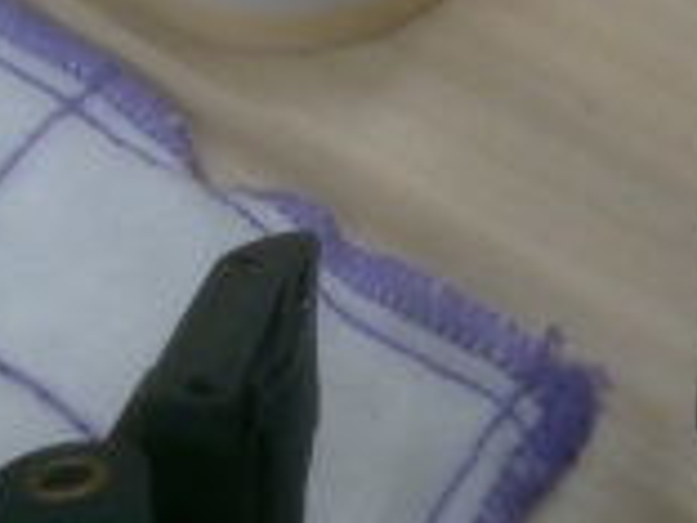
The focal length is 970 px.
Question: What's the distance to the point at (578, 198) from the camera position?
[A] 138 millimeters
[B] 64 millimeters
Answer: A

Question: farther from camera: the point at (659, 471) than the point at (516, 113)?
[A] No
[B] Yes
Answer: A

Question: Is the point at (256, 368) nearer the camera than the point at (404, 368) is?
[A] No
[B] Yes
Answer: B

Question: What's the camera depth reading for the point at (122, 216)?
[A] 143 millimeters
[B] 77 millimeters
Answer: A

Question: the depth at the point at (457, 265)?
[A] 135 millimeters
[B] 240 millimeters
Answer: A

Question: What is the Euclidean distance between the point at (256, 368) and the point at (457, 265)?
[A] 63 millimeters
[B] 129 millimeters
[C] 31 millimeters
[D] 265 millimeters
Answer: A

